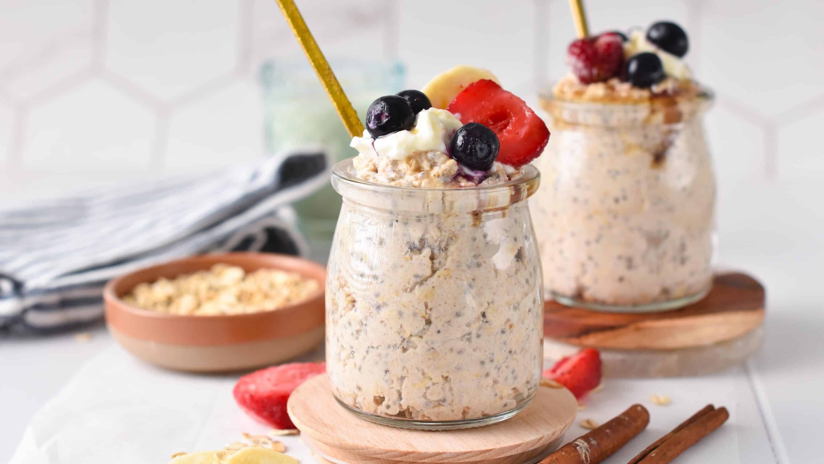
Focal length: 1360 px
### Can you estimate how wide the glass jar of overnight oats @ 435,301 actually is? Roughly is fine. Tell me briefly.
About 8 cm, judging by the image.

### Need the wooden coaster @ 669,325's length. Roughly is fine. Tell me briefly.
9 cm.

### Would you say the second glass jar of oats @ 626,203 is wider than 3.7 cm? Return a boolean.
true

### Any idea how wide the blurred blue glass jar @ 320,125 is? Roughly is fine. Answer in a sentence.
I'd put it at 8 cm.

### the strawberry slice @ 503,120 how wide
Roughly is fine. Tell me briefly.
Approximately 2 cm.

